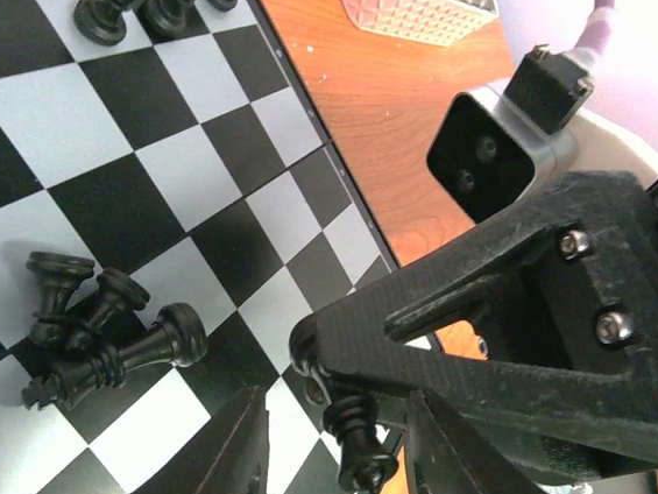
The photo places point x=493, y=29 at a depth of 558 mm.
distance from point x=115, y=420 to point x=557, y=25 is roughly 698 mm
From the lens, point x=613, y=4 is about 167 mm away.
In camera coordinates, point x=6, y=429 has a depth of 109 mm.
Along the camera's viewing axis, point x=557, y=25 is 609 mm out.
